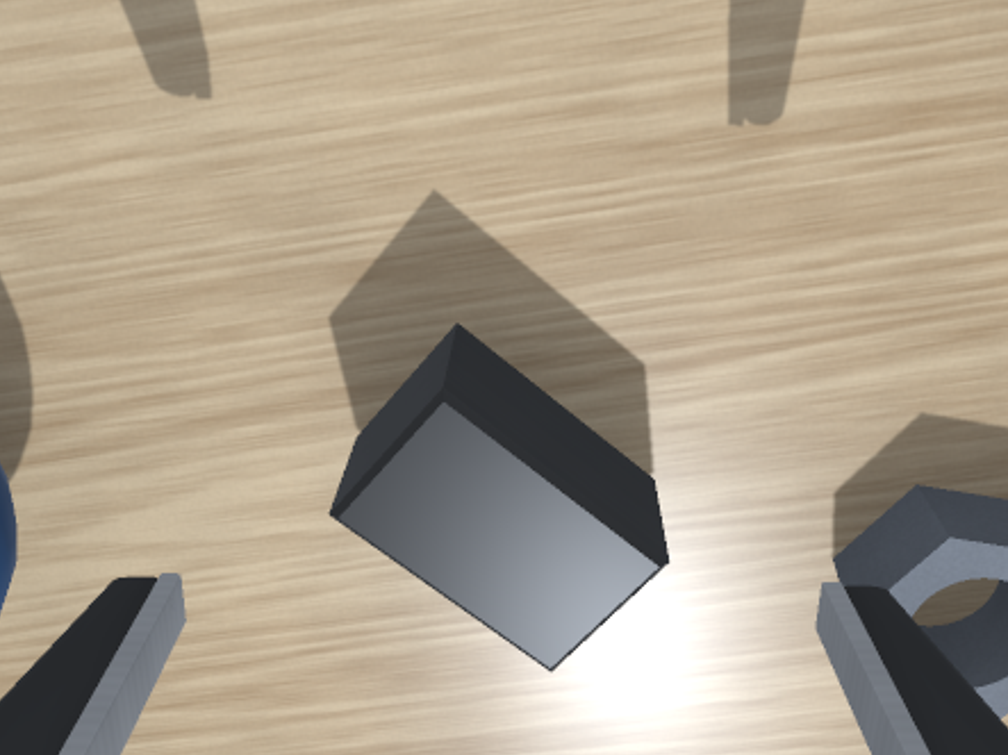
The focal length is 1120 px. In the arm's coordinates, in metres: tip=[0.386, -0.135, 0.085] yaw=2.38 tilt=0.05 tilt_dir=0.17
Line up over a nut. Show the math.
Nut: at (965, 546)
Going straight down, the gripper lands at: (511, 469)
Error right in the picture ≈ 0.068 m
Error up in the picture ≈ -0.016 m
Picture right, in the arm's axes = (cos(yaw), sin(yaw)) = (cos(2.38), sin(2.38)) = (-0.724, 0.690)
Picture up, in the arm's axes = (-sin(yaw), cos(yaw)) = (-0.690, -0.724)
Move = error right * picture right + error up * picture up = 0.068 * (-0.724, 0.690) + (-0.016) * (-0.690, -0.724) = (-0.038, 0.059) m
Goal = tip + move = (0.386, -0.135) + (-0.038, 0.059) = (0.348, -0.076) m
Length of the move = sqrt((-0.038)^2 + 0.059^2) = 0.070 m
Lined up already (within 0.02 m)? 0.070 >= 0.02, so no
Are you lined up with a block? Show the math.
Block: at (504, 501)
Going straight down, the gripper lands at: (511, 469)
Error right in the picture ≈ -0.001 m
Error up in the picture ≈ -0.005 m
Picture right, in the arm's axes = (cos(yaw), sin(yaw)) = (cos(2.38), sin(2.38)) = (-0.724, 0.690)
Picture up, in the arm's axes = (-sin(yaw), cos(yaw)) = (-0.690, -0.724)
Move = error right * picture right + error up * picture up = -0.001 * (-0.724, 0.690) + (-0.005) * (-0.690, -0.724) = (0.004, 0.003) m
Goal = tip + move = (0.386, -0.135) + (0.004, 0.003) = (0.390, -0.132) m
Length of the move = sqrt(0.004^2 + 0.003^2) = 0.005 m
Lined up (within 0.02 m)? 0.005 < 0.02, so yes
